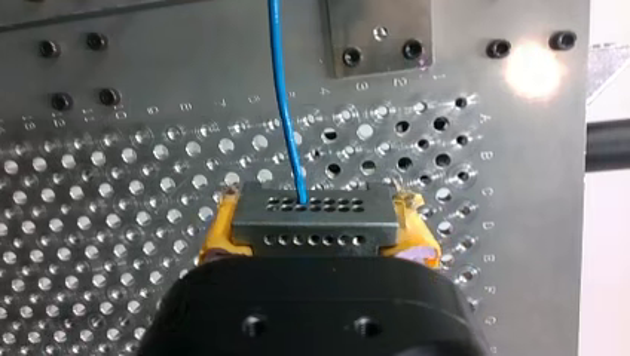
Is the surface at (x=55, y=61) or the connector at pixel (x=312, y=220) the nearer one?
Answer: connector at pixel (x=312, y=220)
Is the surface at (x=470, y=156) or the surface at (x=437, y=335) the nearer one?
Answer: surface at (x=437, y=335)
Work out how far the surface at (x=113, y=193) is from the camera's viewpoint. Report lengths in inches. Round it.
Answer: 11
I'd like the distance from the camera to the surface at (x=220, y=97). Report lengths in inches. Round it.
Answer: 10
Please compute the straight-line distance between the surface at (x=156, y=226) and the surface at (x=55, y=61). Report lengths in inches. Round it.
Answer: 4
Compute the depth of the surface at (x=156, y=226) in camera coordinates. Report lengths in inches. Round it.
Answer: 11
